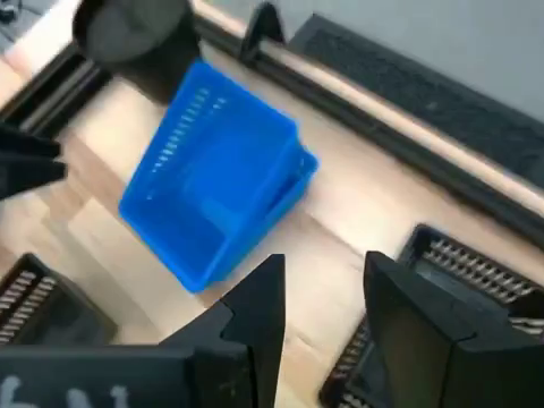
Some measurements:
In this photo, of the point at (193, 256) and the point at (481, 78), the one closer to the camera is the point at (193, 256).
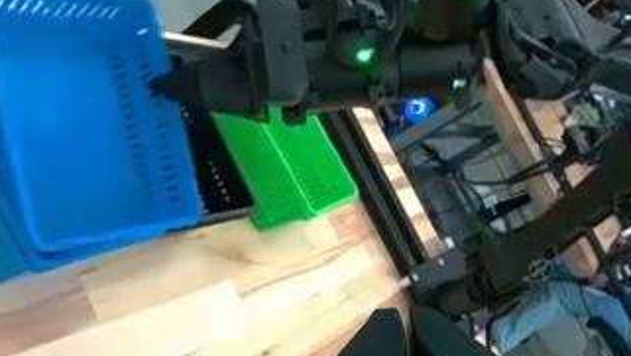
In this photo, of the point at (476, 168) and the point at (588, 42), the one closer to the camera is the point at (588, 42).
